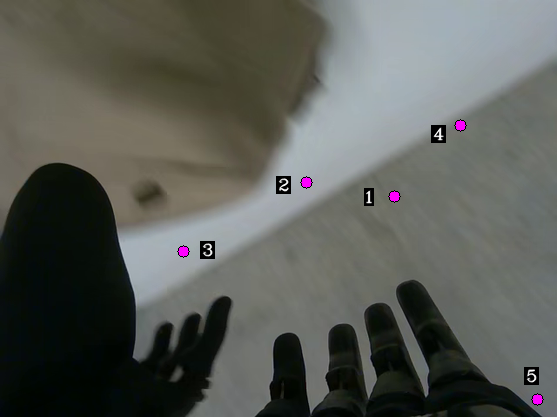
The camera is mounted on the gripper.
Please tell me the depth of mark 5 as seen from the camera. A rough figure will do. Approx. 19 inches.
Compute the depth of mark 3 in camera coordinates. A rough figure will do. Approx. 26 inches.
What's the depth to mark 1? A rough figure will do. Approx. 24 inches.
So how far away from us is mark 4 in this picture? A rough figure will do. Approx. 22 inches.
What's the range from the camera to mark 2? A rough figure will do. Approx. 23 inches.
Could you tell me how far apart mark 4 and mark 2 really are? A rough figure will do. Approx. 11 inches.
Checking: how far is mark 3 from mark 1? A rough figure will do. Approx. 16 inches.
